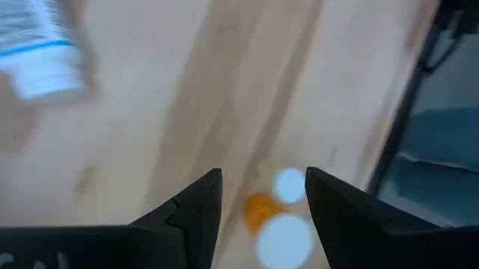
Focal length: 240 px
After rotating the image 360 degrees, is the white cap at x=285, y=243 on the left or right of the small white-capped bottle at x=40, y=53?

Right

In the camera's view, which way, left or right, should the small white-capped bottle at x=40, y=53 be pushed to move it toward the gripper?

Right

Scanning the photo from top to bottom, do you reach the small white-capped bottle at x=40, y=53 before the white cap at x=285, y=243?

Yes

